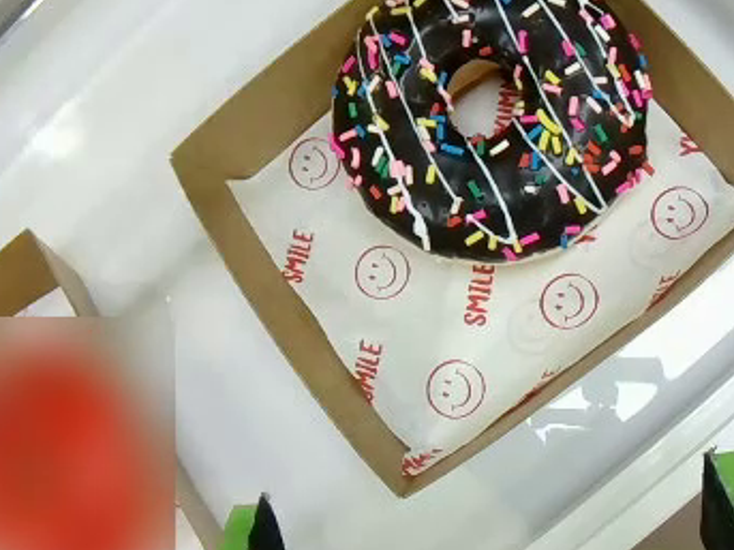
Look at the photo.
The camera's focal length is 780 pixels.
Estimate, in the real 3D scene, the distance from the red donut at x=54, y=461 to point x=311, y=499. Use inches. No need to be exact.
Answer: 3in
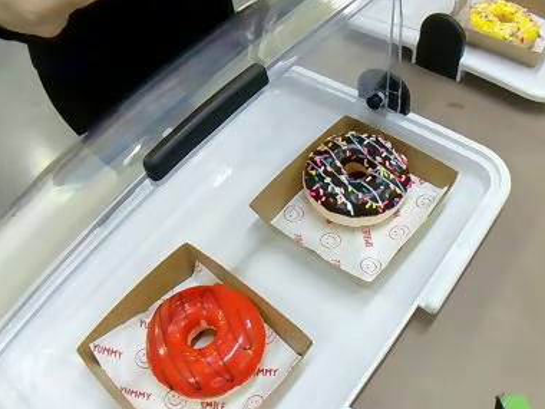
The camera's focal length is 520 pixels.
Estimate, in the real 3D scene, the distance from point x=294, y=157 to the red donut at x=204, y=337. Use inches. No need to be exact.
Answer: 8in
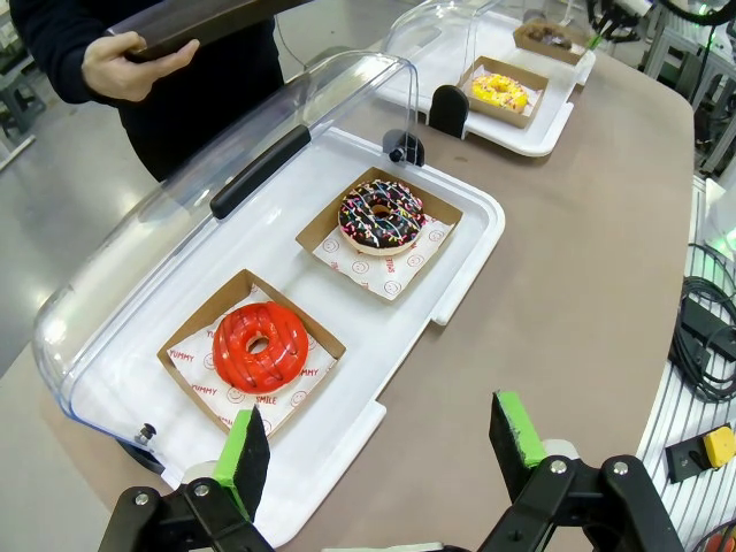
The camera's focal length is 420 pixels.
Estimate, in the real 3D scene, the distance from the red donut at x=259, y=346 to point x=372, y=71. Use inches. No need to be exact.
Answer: 11in
